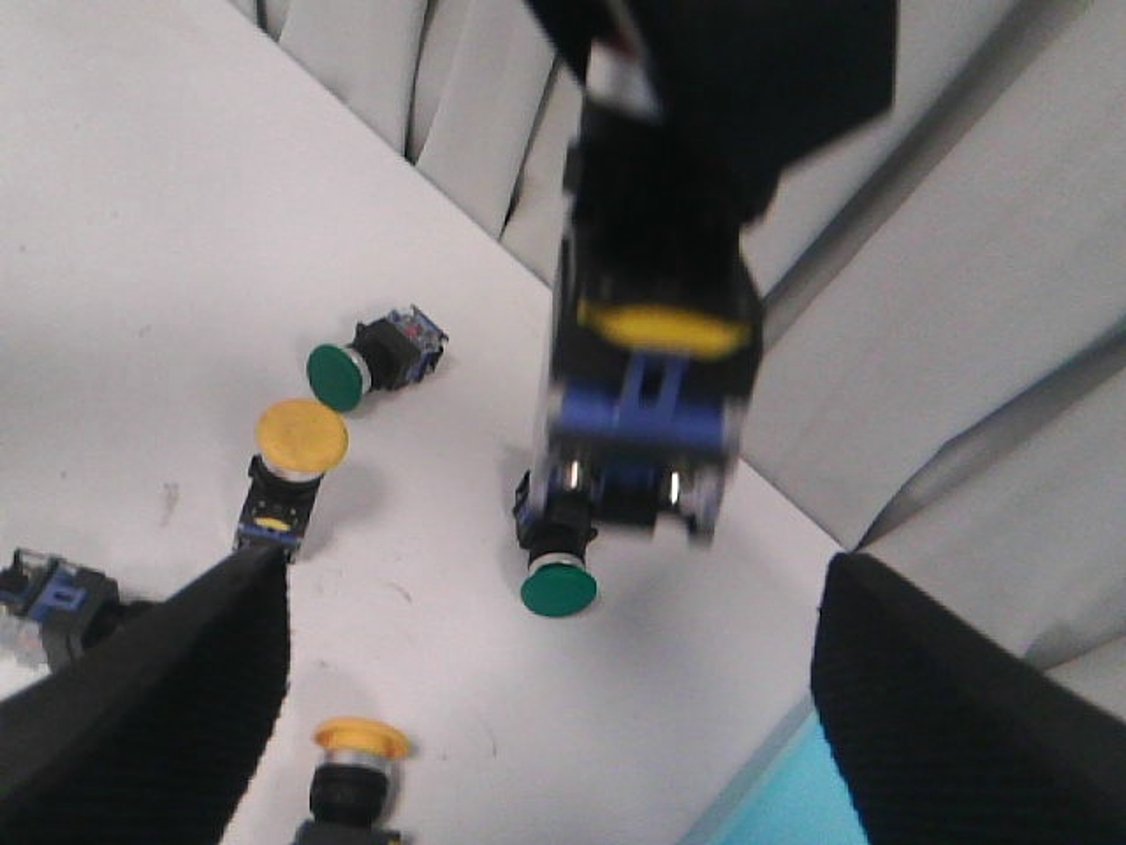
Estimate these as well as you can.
With y measured downward from the top of the image, whose center has the higher y number, the green button at (560, 588) or the yellow button at (303, 435)?
Answer: The green button.
Which side of the yellow button at (303, 435), right or left in the camera view, faces away from the green button at (560, 588)?
Answer: Left.
Turn the image upside down: which of the yellow button at (303, 435) or the green button at (560, 588) would now appear lower?
Answer: The yellow button.
If a divider is placed between the yellow button at (303, 435) and the green button at (560, 588), on which side of it in the image does the green button at (560, 588) end up, left or right?
Answer: Right.
